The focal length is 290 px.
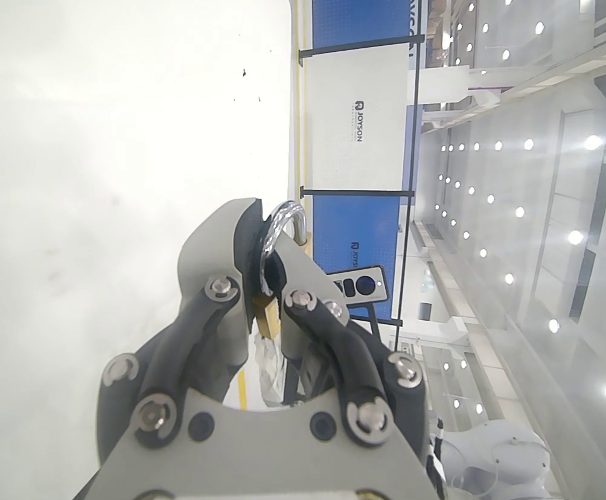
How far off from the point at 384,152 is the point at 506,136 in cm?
373.0

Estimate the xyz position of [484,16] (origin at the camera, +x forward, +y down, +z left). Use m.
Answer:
(4.859, -4.089, -3.233)

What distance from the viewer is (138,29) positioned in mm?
219

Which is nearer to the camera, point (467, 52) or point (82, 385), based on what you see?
point (82, 385)

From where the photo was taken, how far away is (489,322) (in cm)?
570.1

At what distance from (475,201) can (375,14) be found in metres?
4.721

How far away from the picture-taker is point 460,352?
18.993 ft

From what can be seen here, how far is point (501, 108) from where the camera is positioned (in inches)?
203.68

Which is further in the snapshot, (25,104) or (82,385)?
(82,385)

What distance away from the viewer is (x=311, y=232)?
3.410 m

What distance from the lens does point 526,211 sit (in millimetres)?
4881

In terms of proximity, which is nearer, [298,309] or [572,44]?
[298,309]

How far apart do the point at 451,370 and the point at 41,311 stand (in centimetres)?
655.6

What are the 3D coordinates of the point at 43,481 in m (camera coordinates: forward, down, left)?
(0.195, 0.180, 0.196)

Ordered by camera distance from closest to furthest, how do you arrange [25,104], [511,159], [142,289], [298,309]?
1. [298,309]
2. [25,104]
3. [142,289]
4. [511,159]

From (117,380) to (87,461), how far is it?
271 mm

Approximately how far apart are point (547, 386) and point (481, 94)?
4642mm

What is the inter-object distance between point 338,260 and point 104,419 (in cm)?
338.8

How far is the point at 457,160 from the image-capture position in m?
6.288

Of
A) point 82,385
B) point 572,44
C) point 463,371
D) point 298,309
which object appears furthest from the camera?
point 463,371

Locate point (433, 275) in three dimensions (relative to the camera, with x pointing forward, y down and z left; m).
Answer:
(6.567, 0.542, -2.795)

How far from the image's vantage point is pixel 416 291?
21.200 feet

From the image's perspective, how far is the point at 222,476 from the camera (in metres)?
0.054
